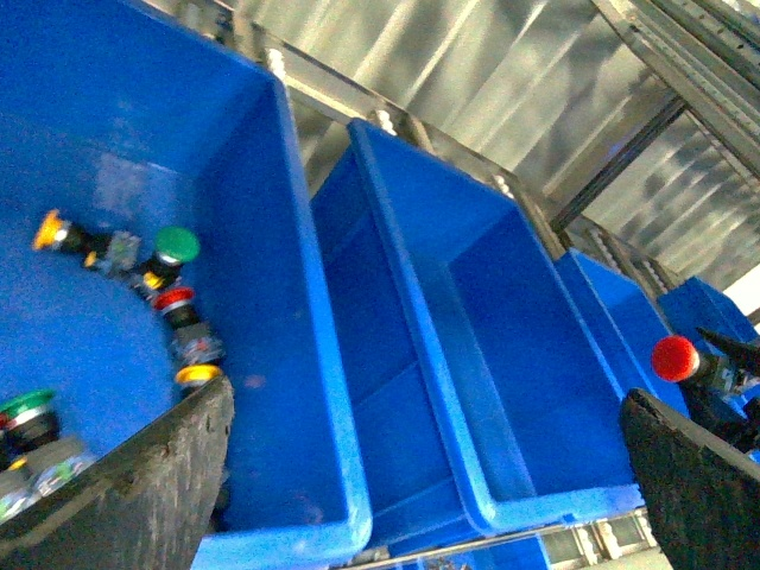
[request] If the left and right halves of the photo were swapped, would the green cap at (178, 244) end up in the left half?
[reply] no
[request] Is the red cap at (181, 293) neither right of the centre nor in the exact middle of the photo?
[reply] yes
[request] To drag the green cap at (178, 244) toward the middle of the image, which side of it do you hold, left or right?
[reply] right
